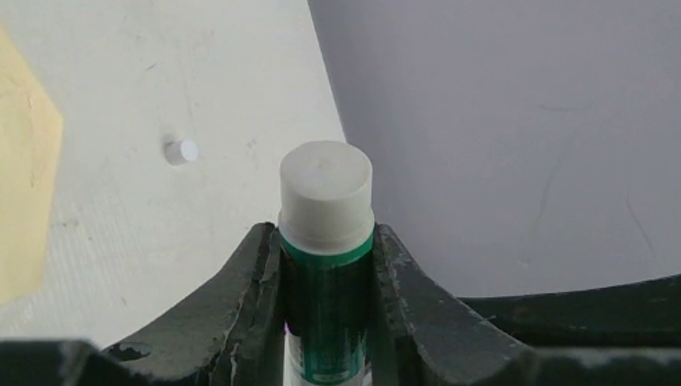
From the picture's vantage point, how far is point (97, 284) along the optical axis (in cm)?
44.3

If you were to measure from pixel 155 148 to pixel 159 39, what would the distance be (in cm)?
10.3

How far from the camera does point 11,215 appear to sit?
15.57 inches

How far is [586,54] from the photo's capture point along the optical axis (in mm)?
645

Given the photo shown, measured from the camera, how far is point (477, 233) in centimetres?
75.9

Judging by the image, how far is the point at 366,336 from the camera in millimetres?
143

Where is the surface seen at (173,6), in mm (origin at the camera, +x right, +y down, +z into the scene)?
(-156, -174, 550)

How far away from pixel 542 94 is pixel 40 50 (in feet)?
1.68

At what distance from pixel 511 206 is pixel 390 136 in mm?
178

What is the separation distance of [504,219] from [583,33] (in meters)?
0.23

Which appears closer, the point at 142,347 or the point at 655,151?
the point at 142,347

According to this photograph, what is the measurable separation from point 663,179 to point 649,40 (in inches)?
5.78

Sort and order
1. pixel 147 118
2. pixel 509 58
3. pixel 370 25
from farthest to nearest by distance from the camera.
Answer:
pixel 370 25 > pixel 509 58 > pixel 147 118

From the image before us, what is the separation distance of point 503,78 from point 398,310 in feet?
2.13

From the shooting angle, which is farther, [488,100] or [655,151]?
[488,100]

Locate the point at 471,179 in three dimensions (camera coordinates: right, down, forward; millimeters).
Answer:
(162, -18, 746)

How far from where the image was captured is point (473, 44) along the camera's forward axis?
70.5 cm

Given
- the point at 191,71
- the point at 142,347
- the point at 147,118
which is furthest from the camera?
the point at 191,71

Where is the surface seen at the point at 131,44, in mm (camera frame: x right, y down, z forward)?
(-178, -126, 504)

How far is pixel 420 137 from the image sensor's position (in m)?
0.77

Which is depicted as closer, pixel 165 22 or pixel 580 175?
pixel 165 22

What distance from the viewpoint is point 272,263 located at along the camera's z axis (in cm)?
11.5

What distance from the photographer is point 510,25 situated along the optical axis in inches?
26.72
